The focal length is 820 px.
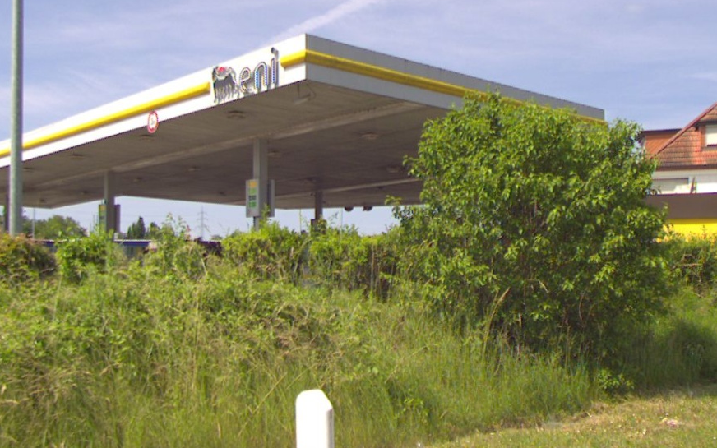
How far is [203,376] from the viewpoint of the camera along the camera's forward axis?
6.45 meters

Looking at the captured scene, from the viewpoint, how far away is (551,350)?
9.38m

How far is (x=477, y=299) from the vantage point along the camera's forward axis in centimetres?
902

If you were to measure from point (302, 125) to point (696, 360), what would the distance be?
1452 cm

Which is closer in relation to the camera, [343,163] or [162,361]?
[162,361]

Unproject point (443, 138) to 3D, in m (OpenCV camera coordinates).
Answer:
(1.00, -0.98, 9.85)

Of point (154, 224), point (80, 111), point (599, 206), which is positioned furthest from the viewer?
point (80, 111)

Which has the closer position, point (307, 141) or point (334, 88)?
point (334, 88)

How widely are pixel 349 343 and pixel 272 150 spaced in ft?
69.4

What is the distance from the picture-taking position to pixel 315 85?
18972 millimetres

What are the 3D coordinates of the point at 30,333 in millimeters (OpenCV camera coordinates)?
(-2345, 752, 5673)

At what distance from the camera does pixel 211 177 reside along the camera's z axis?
35959 mm

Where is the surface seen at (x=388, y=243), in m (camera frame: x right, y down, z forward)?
(0.39, 0.26, 10.88)

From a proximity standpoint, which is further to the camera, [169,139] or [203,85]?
[169,139]

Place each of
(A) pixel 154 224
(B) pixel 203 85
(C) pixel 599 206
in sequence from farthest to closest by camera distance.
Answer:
(B) pixel 203 85, (C) pixel 599 206, (A) pixel 154 224

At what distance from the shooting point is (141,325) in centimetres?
680

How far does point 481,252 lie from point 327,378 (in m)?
2.82

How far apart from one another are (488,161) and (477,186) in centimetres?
29

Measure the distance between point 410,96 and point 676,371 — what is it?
37.0ft

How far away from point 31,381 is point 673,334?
334 inches

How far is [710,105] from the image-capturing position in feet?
147

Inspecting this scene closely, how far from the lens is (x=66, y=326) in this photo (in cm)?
605

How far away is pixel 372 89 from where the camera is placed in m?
19.2
